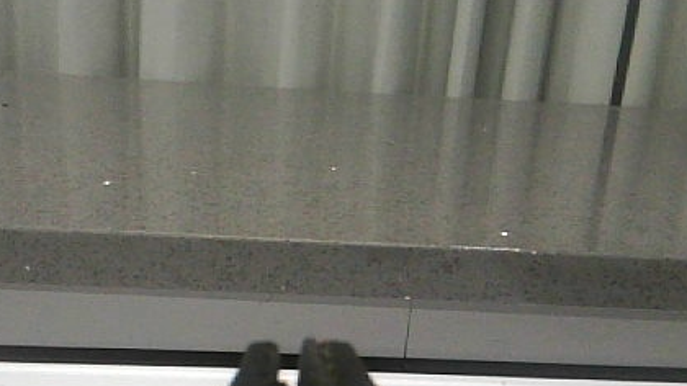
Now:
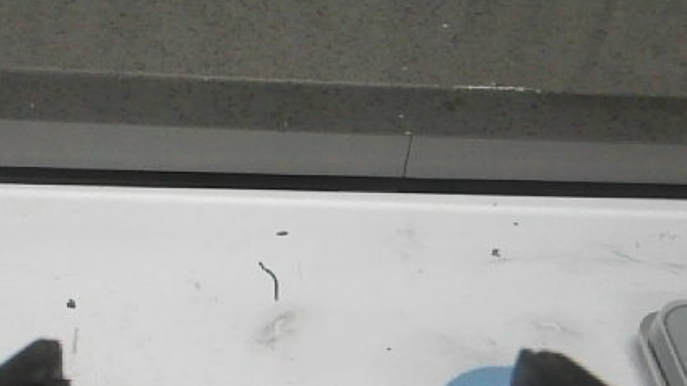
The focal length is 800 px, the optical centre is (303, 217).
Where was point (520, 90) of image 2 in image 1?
[516, 251]
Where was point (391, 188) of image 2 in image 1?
[393, 369]
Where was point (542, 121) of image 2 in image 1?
[541, 286]
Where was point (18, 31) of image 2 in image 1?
[23, 205]
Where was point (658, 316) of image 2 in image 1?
out of view
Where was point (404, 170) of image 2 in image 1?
[405, 350]
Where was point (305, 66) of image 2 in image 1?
[303, 231]
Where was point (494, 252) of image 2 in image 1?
out of view
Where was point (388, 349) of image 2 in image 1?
out of view
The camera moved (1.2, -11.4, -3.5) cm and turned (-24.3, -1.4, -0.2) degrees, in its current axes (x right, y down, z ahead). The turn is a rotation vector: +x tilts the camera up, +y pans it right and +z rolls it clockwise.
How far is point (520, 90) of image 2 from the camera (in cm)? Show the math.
Match in image 1: (516, 251)
Lens distortion: small
Without the rotation = (516, 251) rotated by (24.3, 1.4, 0.2) degrees = (555, -104)
Shift in y = -104 - 90 = -194 px
Pixels from centre = -104 - 217 = -321 px
Depth = (focal length * move down - pixels from centre * move ahead) / shift = (800 * (-11.4) - (-321) * (-3.5)) / (-194) = (-9120 - 1123.5) / (-194) = -10243.5 / (-194) = 52.8 cm
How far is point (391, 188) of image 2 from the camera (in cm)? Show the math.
Match in image 1: (393, 369)
Lens distortion: small
Without the rotation = (393, 369) rotated by (24.3, 1.4, 0.2) degrees = (414, 25)
Shift in y = 25 - 188 = -163 px
Pixels from centre = 25 - 217 = -192 px
Depth = (focal length * move down - pixels from centre * move ahead) / shift = (800 * (-11.4) - (-192) * (-3.5)) / (-163) = (-9120 - 672) / (-163) = -9792 / (-163) = 60.1 cm
